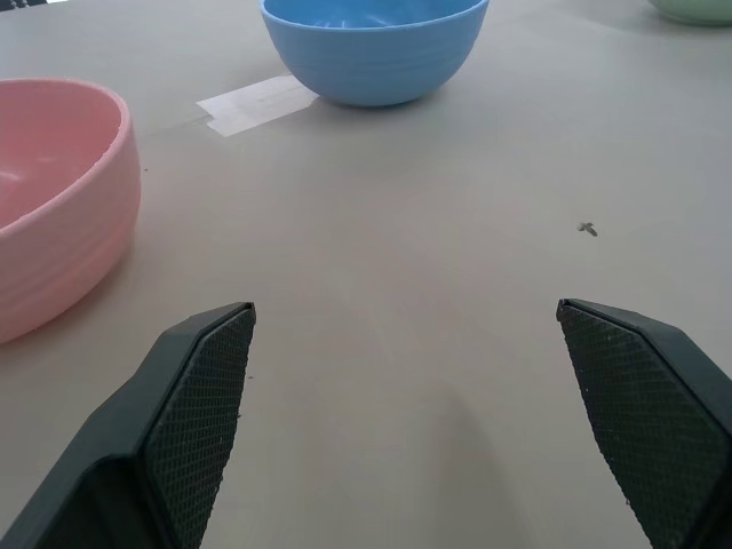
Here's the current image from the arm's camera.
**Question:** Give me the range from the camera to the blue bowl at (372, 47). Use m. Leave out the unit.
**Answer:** 0.229

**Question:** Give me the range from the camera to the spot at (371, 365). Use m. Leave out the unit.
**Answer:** 0.155

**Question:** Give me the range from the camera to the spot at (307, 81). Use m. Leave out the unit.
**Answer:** 0.265

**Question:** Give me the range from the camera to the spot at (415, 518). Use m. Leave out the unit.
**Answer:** 0.118

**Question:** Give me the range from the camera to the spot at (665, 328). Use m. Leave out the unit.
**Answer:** 0.075

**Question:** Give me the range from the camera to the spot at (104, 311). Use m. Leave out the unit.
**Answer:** 0.184

